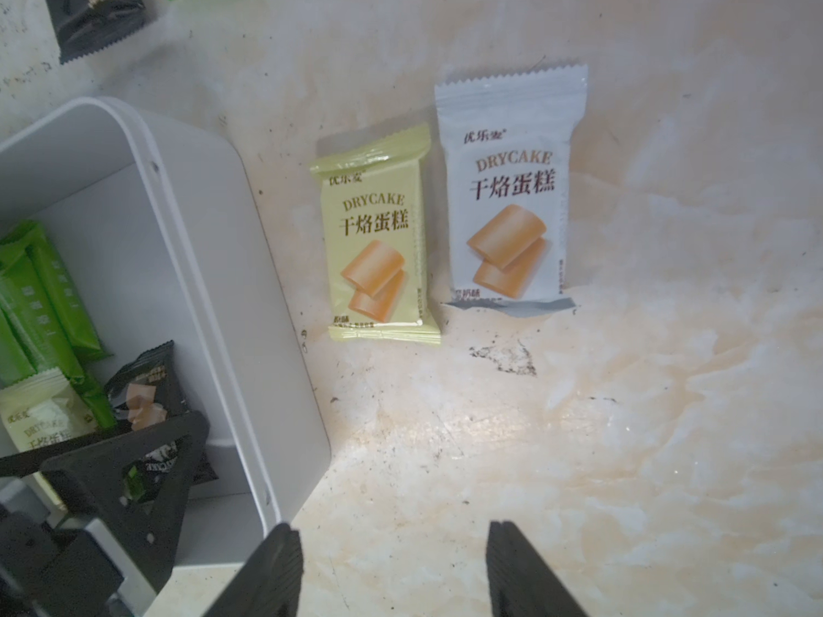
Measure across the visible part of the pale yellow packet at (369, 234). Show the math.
Actual span ≈ 4.4 cm
Edge pixels: (324, 236), (424, 233)
Apparent span = √((424 - 324)² + (236 - 233)²) = 100 px
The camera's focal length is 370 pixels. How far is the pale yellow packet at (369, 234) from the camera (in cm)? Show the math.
Depth = focal length · actual span / apparent span = 370 · 4.4 / 100 = 16.3 cm
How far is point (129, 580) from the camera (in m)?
0.14
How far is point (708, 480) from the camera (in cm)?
15.8
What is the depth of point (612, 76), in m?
0.14
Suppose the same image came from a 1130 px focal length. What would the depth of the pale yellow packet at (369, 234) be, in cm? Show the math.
Depth = focal length · actual span / apparent span = 1130 · 4.4 / 100 = 49.7 cm
